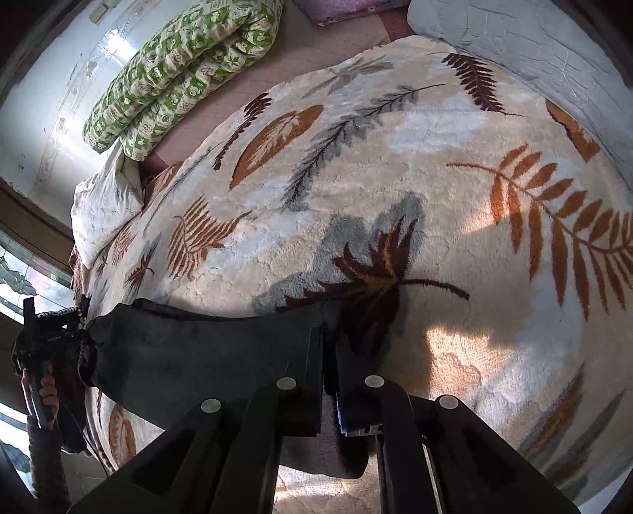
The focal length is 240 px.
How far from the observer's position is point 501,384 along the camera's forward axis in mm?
89

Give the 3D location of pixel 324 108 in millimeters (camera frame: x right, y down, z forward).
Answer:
(2, -228, 284)

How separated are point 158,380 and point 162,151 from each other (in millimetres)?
566

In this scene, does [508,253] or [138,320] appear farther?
[138,320]

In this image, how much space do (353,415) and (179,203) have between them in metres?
0.437

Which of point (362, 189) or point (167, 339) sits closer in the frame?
point (362, 189)

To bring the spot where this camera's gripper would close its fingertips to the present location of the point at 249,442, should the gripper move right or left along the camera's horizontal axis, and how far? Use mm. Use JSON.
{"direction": "left", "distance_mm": 21}

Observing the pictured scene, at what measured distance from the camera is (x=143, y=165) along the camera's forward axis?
49.1 centimetres

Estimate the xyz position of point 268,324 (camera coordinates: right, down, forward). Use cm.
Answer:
(-3.8, 3.8, 16.7)

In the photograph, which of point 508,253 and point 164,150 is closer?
point 508,253

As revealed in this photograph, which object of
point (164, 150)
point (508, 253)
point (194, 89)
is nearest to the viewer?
point (508, 253)

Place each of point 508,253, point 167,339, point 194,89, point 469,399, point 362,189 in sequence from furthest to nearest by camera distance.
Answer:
point 194,89 → point 167,339 → point 362,189 → point 508,253 → point 469,399

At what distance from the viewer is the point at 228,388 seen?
159 mm

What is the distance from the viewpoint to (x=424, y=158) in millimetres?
173

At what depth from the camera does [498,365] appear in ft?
0.308

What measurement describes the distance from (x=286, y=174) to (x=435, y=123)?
0.544 feet

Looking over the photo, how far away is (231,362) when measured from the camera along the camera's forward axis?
6.59 inches

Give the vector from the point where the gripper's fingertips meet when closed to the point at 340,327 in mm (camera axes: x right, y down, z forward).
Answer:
(9, -5, 7)

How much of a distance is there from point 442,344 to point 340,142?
0.216 metres

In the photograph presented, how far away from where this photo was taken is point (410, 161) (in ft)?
0.585

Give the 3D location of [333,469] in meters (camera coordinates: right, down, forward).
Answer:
(0.006, 0.110, 0.102)

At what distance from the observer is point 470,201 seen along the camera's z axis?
0.142m

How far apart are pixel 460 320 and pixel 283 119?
361 millimetres

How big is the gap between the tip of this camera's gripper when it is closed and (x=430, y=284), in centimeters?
6.9

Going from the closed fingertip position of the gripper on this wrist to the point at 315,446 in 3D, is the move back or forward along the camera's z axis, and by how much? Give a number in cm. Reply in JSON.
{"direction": "back", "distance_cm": 2.0}

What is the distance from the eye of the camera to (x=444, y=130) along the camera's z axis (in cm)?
17.5

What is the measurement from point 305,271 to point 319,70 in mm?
446
